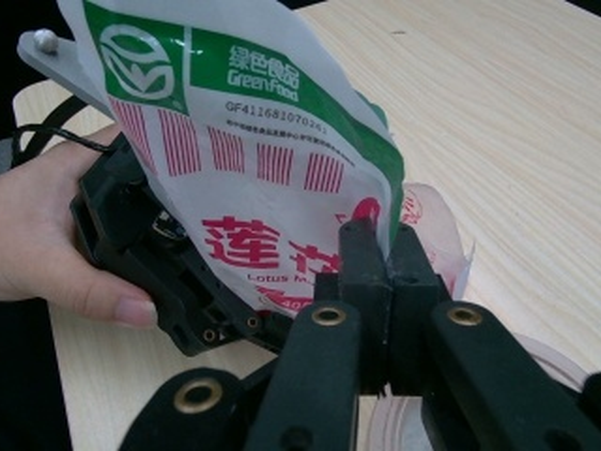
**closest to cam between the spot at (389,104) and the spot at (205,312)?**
spot at (205,312)

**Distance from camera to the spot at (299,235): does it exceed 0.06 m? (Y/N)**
Y

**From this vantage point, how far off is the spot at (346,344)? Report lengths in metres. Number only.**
0.064

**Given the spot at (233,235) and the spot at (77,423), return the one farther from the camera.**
spot at (77,423)

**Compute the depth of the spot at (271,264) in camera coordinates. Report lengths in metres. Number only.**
0.121

